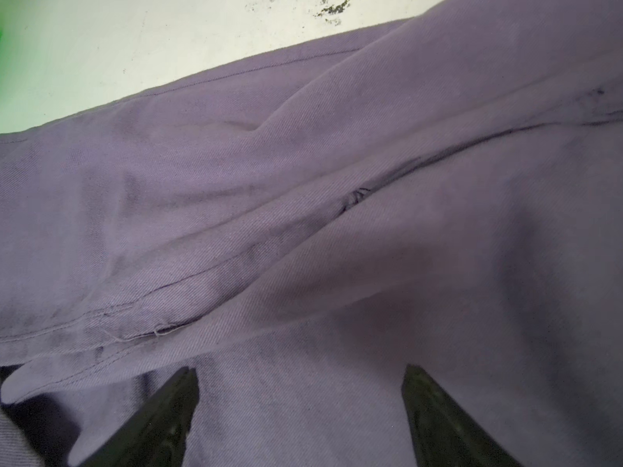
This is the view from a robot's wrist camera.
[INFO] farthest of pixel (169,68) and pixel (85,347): Pixel (169,68)
